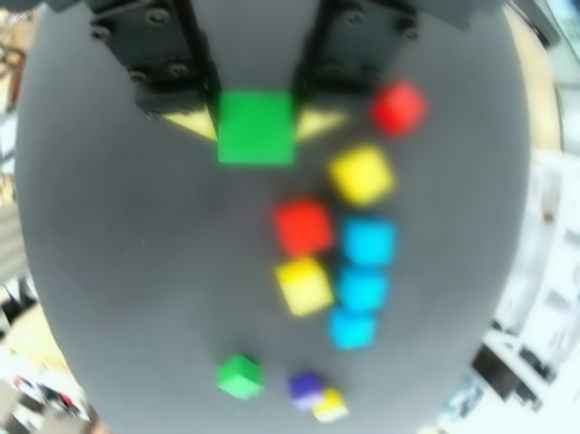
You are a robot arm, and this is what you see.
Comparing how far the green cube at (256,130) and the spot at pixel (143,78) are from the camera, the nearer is the spot at pixel (143,78).
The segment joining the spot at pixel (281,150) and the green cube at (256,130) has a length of 0.013 metres.
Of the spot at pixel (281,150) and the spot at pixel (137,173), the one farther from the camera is the spot at pixel (137,173).
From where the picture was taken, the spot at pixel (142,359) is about 0.203 metres away.
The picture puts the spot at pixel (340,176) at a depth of 0.184 metres.
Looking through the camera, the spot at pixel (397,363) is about 0.273 metres away.
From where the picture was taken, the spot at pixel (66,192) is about 0.154 metres away.
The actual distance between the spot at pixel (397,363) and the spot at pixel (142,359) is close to 0.320 metres.
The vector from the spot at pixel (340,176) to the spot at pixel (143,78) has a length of 0.150 metres.
